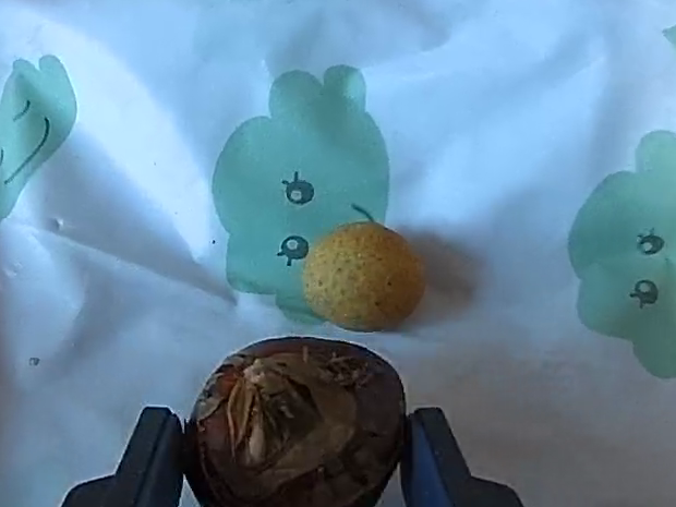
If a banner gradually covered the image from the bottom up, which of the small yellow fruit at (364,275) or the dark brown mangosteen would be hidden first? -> The dark brown mangosteen
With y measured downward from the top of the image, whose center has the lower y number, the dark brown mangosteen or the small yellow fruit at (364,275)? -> The small yellow fruit
